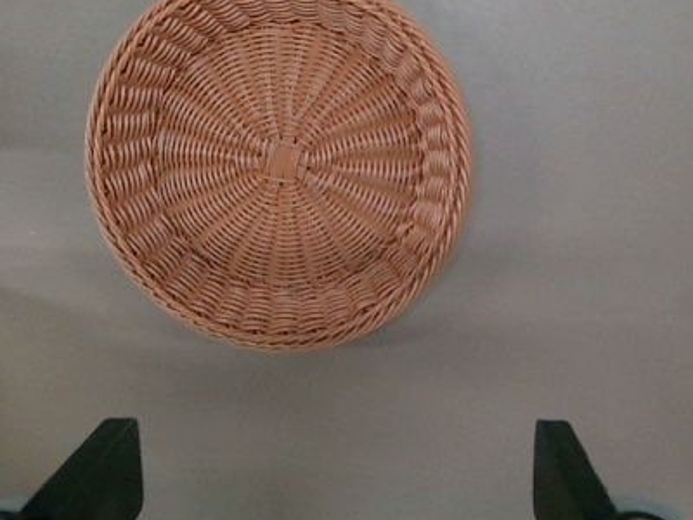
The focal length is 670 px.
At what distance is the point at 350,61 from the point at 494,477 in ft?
1.27

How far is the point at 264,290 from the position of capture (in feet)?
1.88

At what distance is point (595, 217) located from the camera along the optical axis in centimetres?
55.0

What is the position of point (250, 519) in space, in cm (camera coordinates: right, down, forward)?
(-8.8, 23.8, 64.4)

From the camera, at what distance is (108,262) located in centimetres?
59.5

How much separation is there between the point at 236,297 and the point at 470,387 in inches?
8.57

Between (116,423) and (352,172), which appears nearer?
(116,423)

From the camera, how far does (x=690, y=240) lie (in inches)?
21.56

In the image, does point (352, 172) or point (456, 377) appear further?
point (456, 377)

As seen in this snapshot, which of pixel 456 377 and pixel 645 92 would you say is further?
pixel 456 377

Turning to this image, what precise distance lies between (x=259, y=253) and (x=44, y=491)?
1.470 feet

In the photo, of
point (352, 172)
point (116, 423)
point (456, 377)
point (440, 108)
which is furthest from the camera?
point (456, 377)

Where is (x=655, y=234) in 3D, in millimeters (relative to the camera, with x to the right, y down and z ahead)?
(261, -21, 549)

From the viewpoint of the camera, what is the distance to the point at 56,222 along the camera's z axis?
1.938 feet

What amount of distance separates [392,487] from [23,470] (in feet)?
1.11

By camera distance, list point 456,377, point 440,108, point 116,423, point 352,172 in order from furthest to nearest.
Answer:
point 456,377
point 352,172
point 440,108
point 116,423

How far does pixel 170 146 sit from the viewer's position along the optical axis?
553mm

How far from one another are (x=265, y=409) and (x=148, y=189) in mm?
219

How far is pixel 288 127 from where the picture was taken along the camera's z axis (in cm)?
53.8

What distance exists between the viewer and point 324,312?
0.56 m

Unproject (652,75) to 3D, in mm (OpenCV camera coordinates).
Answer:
(247, -149, 518)

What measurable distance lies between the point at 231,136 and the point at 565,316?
32.0 centimetres

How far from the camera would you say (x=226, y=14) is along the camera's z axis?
0.51 meters
